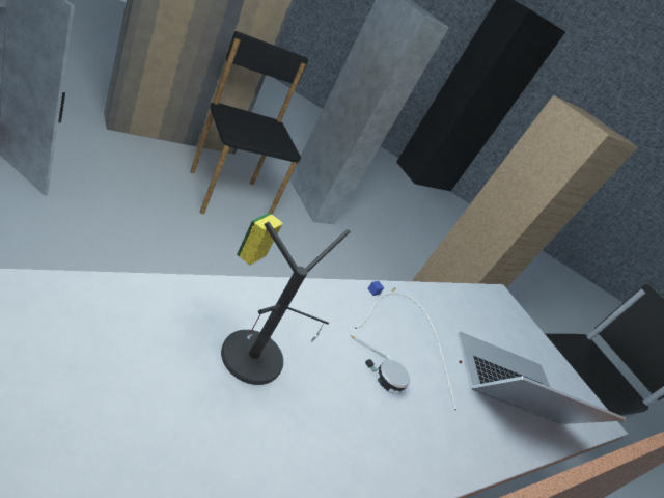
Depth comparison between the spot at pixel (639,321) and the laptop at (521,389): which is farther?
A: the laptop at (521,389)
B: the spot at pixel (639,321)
B
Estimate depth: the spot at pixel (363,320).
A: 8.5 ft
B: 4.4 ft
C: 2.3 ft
B
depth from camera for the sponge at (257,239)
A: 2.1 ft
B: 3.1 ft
B
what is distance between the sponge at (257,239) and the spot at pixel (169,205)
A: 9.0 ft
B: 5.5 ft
B
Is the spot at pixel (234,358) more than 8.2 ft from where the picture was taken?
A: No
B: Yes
A
